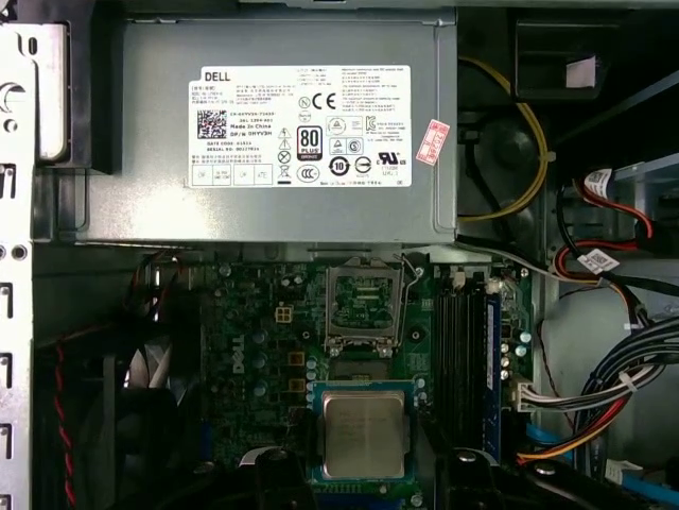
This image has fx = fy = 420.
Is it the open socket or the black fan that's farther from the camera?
open socket
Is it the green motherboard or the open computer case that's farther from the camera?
green motherboard
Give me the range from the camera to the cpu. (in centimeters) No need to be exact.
15
